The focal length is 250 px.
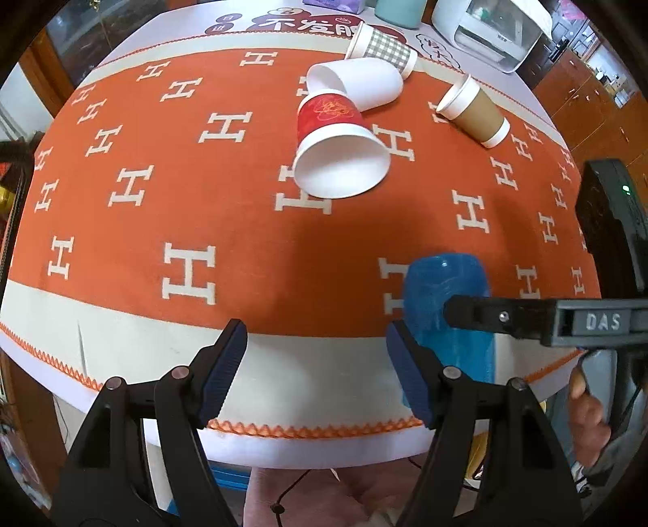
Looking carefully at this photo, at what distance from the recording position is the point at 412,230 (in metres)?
0.214

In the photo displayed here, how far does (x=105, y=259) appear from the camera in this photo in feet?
0.554

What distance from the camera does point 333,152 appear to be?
6.78 inches

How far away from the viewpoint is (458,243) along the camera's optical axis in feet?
0.713

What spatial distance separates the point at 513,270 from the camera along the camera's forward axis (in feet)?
0.719

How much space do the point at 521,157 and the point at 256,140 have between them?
1.328 ft

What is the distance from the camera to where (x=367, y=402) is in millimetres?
168

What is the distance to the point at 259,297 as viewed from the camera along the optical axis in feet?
0.594

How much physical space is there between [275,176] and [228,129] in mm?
82

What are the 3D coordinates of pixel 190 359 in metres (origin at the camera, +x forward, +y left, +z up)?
(0.161, 0.098, -0.078)

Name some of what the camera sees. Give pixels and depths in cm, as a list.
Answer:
- orange tablecloth (243, 227): 19.4 cm
- white cup (356, 81): 19.5 cm
- red paper cup (336, 150): 16.9 cm
- checked cup (380, 48): 23.1 cm
- brown cup (474, 109): 22.2 cm

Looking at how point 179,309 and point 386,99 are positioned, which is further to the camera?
point 386,99

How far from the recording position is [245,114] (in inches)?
9.04

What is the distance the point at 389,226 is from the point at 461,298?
0.336 feet

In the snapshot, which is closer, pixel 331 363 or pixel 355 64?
pixel 331 363

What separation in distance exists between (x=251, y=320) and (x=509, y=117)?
1.809 feet

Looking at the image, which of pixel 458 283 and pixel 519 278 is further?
pixel 519 278

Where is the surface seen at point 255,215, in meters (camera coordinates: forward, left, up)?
(0.198, 0.052, 0.033)
